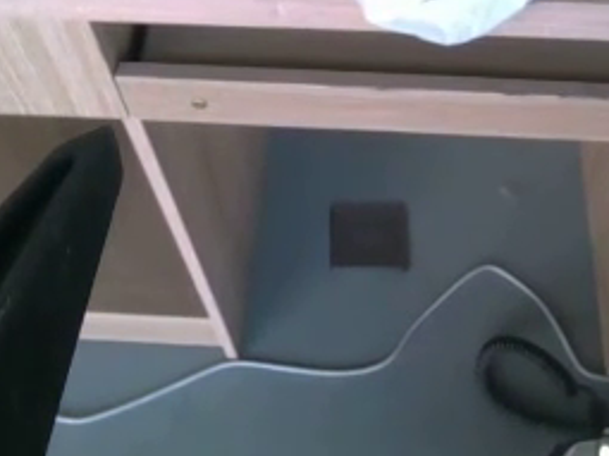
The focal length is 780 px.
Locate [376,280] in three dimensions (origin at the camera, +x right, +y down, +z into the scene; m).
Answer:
(0.097, 0.070, 1.069)

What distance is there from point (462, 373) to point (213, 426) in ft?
1.043

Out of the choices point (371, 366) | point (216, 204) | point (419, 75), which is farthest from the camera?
point (371, 366)

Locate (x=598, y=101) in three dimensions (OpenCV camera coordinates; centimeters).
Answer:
(19.0, -8.2, 49.5)

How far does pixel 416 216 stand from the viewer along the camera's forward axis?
1113mm

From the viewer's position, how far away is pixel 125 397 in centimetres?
101.8

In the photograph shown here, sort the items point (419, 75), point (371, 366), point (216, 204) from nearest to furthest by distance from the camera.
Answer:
point (419, 75) < point (216, 204) < point (371, 366)

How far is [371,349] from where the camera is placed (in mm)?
1025

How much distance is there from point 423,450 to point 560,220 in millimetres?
377

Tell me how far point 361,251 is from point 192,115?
580 mm

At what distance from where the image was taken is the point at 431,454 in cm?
95.9

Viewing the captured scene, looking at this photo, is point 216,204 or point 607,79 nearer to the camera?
point 607,79

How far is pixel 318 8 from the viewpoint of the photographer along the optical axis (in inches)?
16.87

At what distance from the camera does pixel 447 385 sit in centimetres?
99.7

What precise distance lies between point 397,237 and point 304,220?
13.4 centimetres

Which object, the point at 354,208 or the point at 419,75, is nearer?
the point at 419,75

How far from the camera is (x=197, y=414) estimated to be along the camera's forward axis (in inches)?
39.45

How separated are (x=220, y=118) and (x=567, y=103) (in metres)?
0.233

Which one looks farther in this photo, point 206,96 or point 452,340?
point 452,340

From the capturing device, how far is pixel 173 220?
2.358 feet

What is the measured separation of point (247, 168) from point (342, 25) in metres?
0.580

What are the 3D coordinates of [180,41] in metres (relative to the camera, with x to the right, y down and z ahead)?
(-0.084, -0.126, 0.529)

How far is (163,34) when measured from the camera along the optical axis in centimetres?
52.9
